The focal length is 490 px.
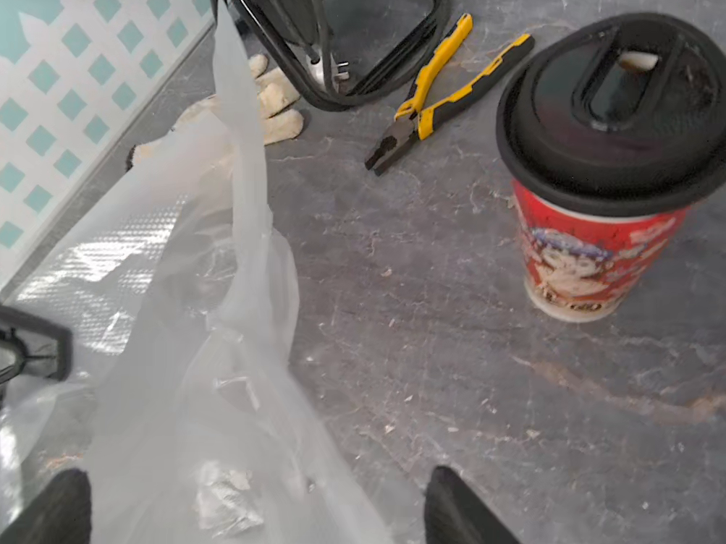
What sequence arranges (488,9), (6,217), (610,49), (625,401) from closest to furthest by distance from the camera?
(610,49) → (625,401) → (488,9) → (6,217)

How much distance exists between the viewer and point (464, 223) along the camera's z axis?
0.415m

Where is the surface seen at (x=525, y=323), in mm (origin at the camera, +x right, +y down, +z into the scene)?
(107, 31, 376)

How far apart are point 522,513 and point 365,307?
6.30 inches

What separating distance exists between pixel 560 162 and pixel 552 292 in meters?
0.132

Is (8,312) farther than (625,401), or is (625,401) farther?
(625,401)

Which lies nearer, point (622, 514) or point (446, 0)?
point (622, 514)

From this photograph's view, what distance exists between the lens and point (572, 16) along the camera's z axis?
47.1 centimetres

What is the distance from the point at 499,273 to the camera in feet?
1.293

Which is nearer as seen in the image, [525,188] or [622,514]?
[525,188]

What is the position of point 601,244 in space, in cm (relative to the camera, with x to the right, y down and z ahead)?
(10.5, -1.3, 25.3)

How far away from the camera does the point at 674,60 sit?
218 millimetres

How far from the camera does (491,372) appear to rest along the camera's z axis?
0.368 m

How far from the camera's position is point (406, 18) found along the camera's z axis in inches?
20.42

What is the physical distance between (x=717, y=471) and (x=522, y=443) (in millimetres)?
95

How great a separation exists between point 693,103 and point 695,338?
7.32 inches

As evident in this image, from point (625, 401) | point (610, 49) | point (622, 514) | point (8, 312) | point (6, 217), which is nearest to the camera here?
point (8, 312)

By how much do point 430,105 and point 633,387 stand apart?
0.856ft

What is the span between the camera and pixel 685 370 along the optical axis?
347 millimetres

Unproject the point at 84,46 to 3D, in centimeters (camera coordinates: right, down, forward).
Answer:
(-35.7, -27.1, 54.7)

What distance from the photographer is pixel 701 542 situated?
0.315 m

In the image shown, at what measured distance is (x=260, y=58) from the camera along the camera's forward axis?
546 millimetres

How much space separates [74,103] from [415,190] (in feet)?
1.519
